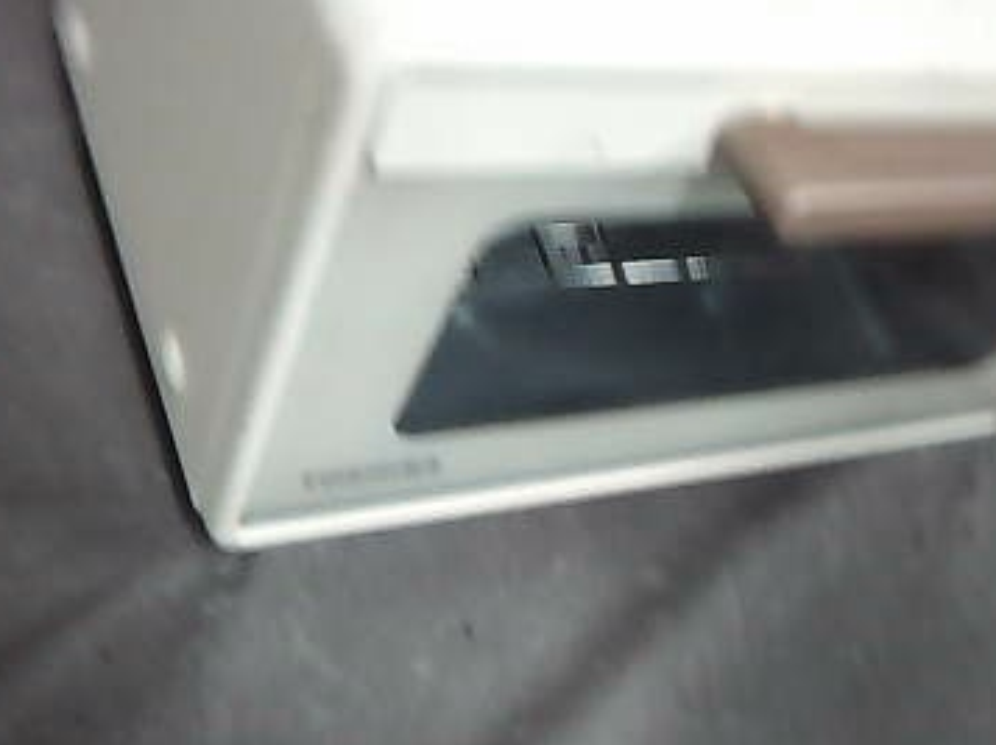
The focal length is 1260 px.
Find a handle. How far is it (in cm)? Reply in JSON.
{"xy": [830, 182], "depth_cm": 24.8}
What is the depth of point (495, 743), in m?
0.381
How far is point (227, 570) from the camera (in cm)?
38.0
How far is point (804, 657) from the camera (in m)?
0.438
